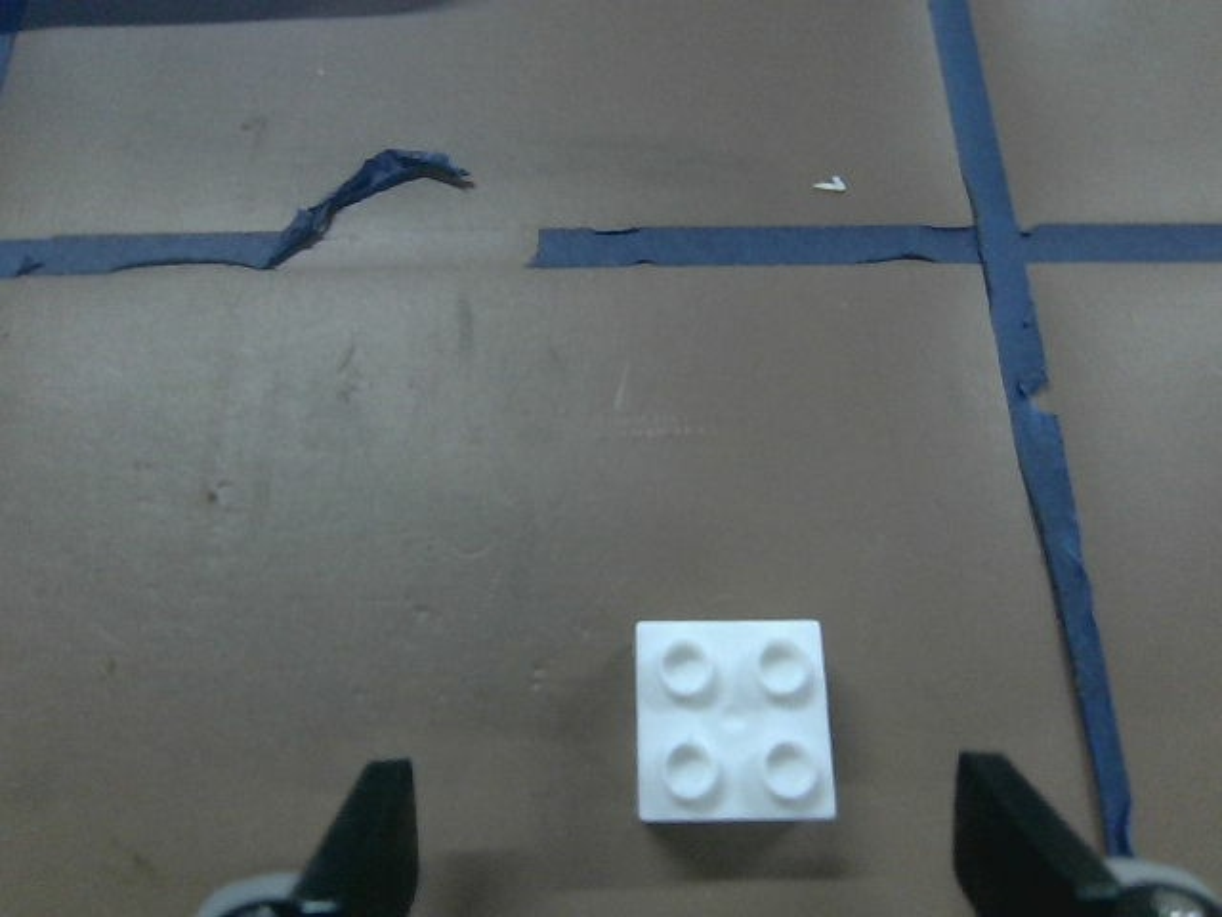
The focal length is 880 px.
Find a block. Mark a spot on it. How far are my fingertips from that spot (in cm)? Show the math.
Where the fingertips would meet: at (682, 784), depth ≈ 16.0 cm
Block: at (732, 692), depth ≈ 14.5 cm
Forward = object depth - fingertip depth = 14.5 - 16.0 = -1.5 cm
Right of the fingertips ≈ 0.7 cm
Down from the fingertips ≈ -2.1 cm
Total distance = sqrt(forward^2 + right^2 + down^2) = sqrt((-1.5)^2 + 0.7^2 + (-2.1)^2) = 2.7 cm
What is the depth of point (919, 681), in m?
0.17
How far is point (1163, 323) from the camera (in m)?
0.19
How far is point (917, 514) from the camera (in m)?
0.18
